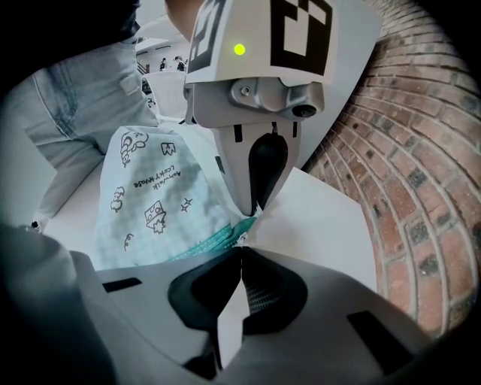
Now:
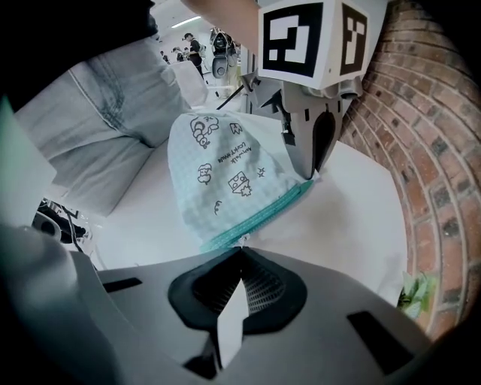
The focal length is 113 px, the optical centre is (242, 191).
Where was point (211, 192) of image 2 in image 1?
[122, 222]
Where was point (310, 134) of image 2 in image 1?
[244, 160]
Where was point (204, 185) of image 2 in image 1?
[114, 212]
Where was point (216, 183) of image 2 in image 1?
[128, 211]
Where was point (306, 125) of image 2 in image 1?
[237, 148]
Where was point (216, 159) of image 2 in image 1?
[132, 183]
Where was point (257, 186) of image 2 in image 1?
[174, 222]
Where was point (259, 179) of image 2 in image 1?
[180, 213]
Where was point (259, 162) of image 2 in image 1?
[190, 191]
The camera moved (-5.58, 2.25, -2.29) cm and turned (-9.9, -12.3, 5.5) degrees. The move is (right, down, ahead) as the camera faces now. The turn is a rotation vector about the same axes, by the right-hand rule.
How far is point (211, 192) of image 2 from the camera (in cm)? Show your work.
Match in image 1: (122, 222)
Lens distortion: too large to triangulate
Depth by eye: about 12.3 cm
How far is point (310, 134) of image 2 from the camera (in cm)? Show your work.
Match in image 1: (244, 160)
Lens distortion: too large to triangulate
Depth by eye: about 10.3 cm
